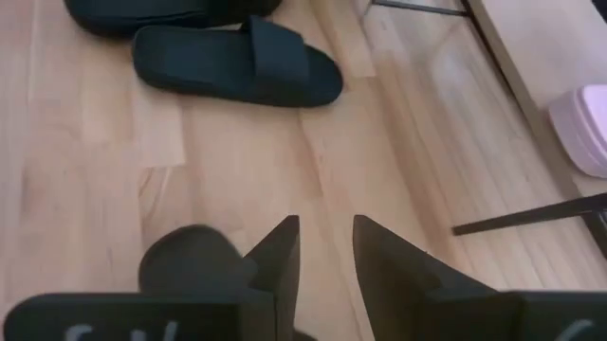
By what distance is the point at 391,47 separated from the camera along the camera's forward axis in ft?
1.57

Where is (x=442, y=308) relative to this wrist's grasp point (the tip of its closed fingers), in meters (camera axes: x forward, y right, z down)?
(-0.056, 0.014, 0.005)

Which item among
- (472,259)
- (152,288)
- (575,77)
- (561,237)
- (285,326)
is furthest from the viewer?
(561,237)

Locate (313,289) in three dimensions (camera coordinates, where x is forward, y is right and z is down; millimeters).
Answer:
(306, 11, 115)

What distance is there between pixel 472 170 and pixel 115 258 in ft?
1.43

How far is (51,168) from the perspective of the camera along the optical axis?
28.7 cm

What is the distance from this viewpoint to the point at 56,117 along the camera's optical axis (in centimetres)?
30.6

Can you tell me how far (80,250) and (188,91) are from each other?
18.9cm

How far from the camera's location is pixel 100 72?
33.7 centimetres

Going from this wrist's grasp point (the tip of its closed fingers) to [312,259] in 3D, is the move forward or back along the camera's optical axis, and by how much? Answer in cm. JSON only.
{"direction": "forward", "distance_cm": 20.9}

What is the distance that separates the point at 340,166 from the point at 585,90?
0.23 meters

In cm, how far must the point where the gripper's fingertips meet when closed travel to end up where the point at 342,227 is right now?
23.8

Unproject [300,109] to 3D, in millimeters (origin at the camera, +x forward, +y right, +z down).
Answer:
(387, -3, -80)

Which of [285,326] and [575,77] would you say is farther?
[575,77]

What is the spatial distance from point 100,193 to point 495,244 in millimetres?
450

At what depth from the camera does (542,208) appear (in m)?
0.29

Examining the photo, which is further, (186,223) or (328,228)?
(328,228)

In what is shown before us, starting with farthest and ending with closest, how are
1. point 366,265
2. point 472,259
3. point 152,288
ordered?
point 472,259 > point 152,288 > point 366,265

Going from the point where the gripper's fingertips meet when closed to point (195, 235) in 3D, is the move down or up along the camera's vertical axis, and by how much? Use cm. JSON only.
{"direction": "down", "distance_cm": 3.6}

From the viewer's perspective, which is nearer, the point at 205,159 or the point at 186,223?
the point at 186,223

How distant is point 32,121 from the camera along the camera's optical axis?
299 millimetres

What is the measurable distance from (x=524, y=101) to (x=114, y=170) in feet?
1.29

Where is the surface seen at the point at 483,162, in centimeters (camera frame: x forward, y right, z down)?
(43.5, 25.6, -1.5)

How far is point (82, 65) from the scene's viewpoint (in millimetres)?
335

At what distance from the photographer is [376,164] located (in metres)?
0.39

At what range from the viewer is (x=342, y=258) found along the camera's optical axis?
1.072 ft

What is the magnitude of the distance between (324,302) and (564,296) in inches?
11.46
